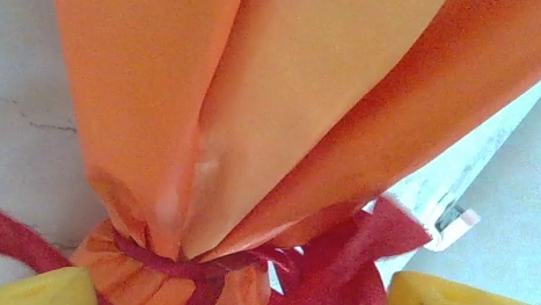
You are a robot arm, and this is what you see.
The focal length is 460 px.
Q1. In the gripper's own frame, what is the left/right and up/down move toward the orange paper at (309,50), in cm? A rough figure will do. Answer in a sentence.
A1. You'd go 1 centimetre to the right and 5 centimetres up.

Q2. What depth does the camera see the orange paper at (309,50) at, in cm? A rough figure will do. Answer in a sentence.
A2. The orange paper at (309,50) sits about 8 centimetres away.

